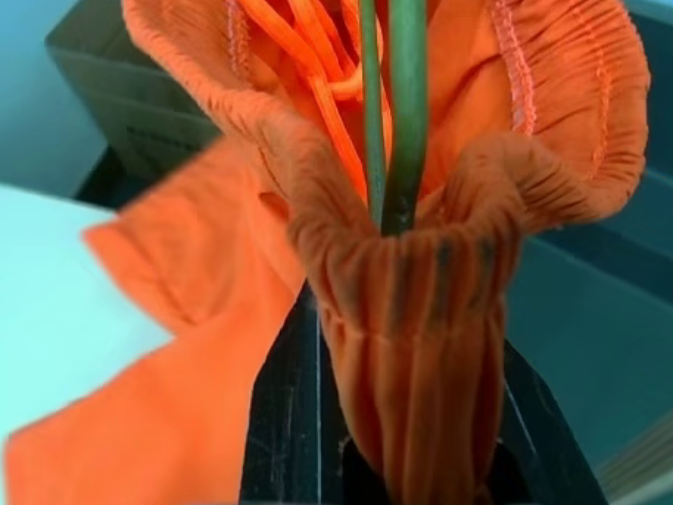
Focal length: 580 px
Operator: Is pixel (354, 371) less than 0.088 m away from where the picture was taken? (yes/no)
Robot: Yes
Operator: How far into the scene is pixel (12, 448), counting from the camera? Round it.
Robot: 0.30 m
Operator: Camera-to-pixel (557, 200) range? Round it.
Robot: 0.07 m
